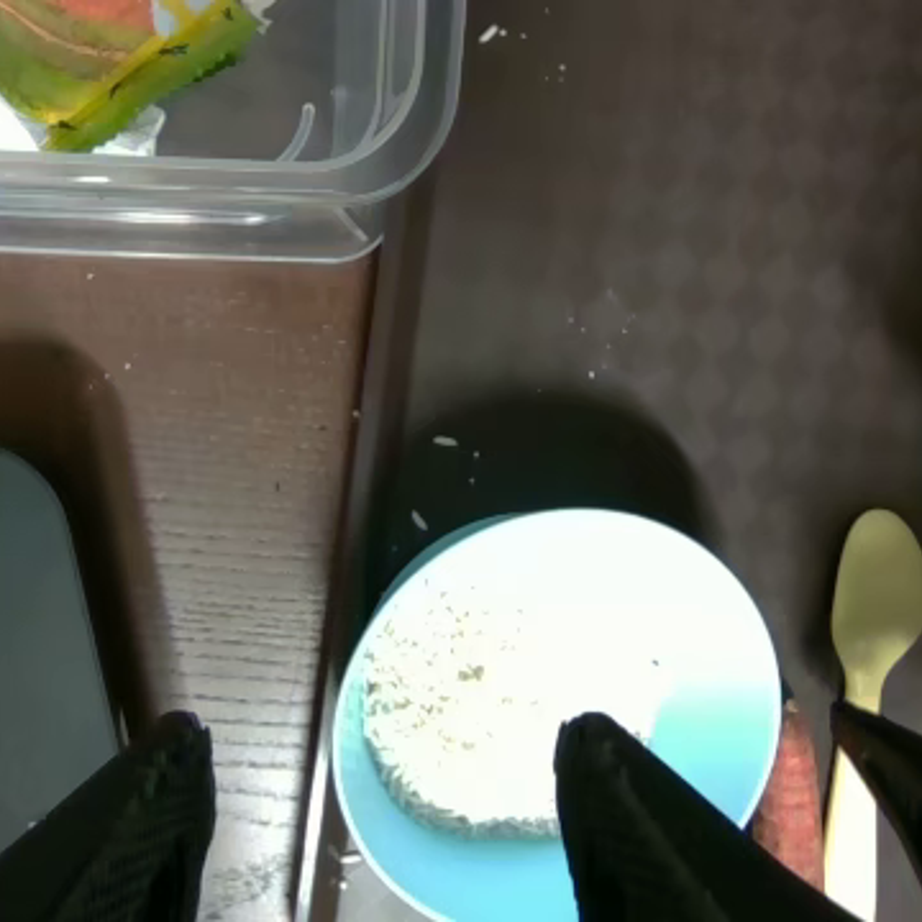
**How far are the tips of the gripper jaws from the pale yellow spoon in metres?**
0.242 m

